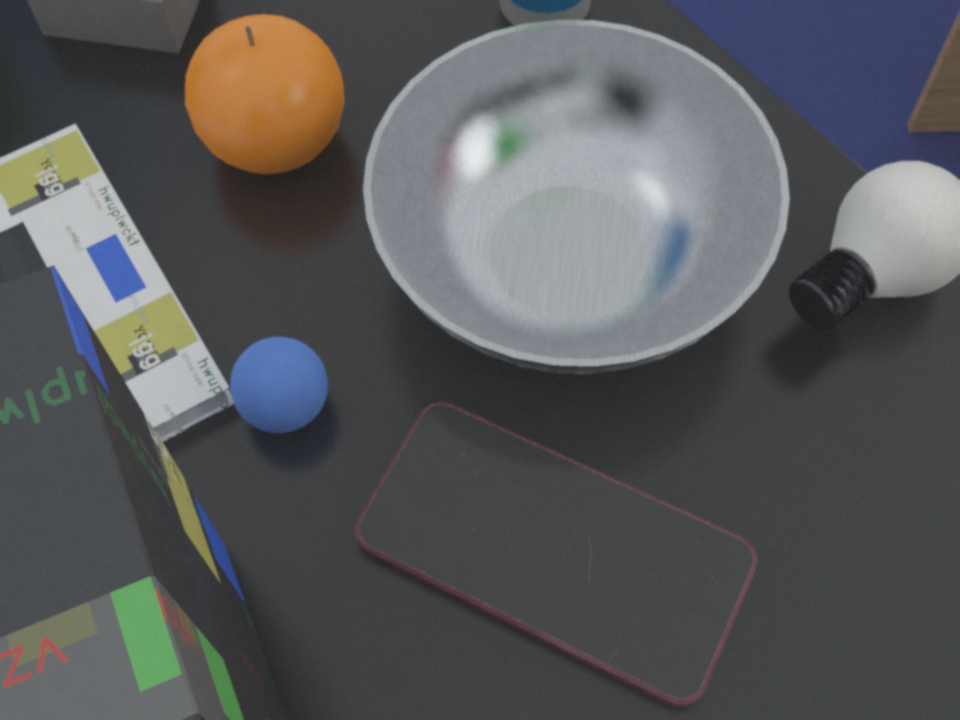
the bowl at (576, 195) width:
17.4 centimetres
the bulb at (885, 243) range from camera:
49.5 centimetres
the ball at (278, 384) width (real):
3.9 centimetres
